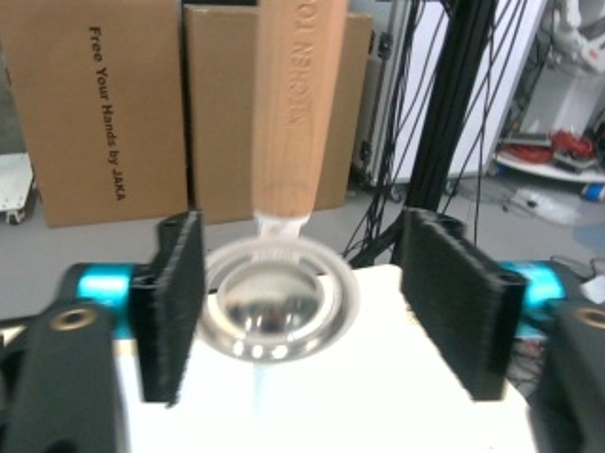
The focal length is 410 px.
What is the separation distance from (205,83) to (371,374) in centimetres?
139.5

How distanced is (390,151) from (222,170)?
82.4cm

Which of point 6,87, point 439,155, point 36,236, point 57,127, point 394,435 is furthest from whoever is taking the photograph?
point 6,87

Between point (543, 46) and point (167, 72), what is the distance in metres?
2.022

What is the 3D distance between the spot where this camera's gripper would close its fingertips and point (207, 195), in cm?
176.0

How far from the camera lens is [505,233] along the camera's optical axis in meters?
2.068

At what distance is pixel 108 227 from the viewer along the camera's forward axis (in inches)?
70.71

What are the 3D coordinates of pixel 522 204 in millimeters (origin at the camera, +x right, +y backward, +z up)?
(1177, -2328, 118)

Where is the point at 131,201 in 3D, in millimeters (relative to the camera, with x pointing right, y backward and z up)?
(-781, -1808, 117)

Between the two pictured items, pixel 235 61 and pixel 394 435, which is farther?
pixel 235 61

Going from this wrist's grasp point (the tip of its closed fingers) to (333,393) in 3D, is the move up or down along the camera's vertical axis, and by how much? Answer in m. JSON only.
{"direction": "down", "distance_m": 0.165}

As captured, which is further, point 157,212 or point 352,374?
point 157,212

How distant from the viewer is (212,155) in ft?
5.663

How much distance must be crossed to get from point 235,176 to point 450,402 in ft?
4.951

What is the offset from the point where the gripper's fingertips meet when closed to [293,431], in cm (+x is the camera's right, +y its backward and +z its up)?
(-0.6, -26.1, -18.0)

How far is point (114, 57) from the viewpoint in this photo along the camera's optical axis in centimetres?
149.0

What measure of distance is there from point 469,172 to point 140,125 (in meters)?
1.703

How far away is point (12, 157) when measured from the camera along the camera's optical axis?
2.144m

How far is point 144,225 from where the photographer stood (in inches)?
72.50

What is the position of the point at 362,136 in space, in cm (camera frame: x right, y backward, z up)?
(30.5, -218.9, 47.0)

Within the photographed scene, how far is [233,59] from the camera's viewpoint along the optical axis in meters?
1.551

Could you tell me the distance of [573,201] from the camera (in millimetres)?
2406

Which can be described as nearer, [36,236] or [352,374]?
[352,374]

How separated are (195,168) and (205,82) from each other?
0.372 meters

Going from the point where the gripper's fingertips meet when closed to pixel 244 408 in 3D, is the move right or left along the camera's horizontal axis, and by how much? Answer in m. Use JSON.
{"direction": "left", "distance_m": 0.053}

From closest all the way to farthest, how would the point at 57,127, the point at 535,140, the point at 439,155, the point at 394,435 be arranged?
the point at 394,435 → the point at 439,155 → the point at 57,127 → the point at 535,140

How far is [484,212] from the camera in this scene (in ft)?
7.329
